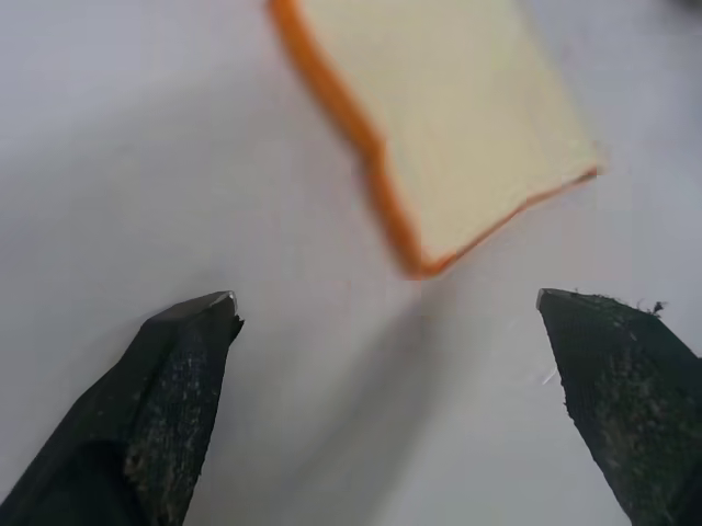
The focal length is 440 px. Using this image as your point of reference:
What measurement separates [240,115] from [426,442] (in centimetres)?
10.4

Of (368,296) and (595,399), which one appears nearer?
(595,399)

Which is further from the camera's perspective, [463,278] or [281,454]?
[463,278]

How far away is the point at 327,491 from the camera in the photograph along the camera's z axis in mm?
104

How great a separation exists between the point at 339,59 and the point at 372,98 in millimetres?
15

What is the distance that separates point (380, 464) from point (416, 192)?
7.7 centimetres

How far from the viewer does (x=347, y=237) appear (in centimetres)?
12.3

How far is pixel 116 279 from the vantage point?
0.309ft

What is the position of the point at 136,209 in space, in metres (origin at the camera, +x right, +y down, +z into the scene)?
(-0.050, -0.013, 0.100)

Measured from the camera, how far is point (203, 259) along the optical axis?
0.340ft

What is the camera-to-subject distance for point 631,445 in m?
0.068

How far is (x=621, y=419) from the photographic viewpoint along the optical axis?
0.071 m

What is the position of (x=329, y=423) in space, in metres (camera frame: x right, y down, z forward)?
(-0.006, 0.040, 0.109)

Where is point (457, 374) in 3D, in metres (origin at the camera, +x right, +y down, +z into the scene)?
(0.032, 0.032, 0.129)

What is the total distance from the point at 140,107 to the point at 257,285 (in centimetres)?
5.3

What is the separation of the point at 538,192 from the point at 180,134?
117 millimetres

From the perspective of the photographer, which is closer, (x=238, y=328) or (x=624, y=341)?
(x=624, y=341)

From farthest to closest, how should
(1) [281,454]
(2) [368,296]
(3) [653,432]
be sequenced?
(2) [368,296] → (1) [281,454] → (3) [653,432]

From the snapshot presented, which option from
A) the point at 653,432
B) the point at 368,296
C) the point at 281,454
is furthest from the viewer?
the point at 368,296

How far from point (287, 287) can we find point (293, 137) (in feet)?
0.143

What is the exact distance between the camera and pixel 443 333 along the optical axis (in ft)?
0.427

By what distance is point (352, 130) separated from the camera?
129 millimetres

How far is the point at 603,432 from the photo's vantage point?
0.076 metres
